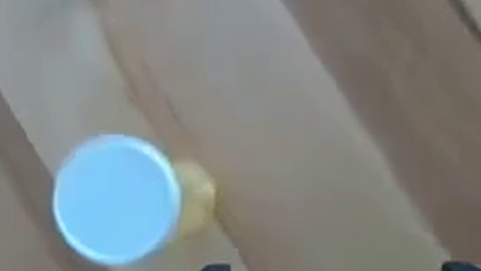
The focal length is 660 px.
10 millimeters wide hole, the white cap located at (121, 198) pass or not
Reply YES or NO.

NO

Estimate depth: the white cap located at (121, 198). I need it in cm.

14

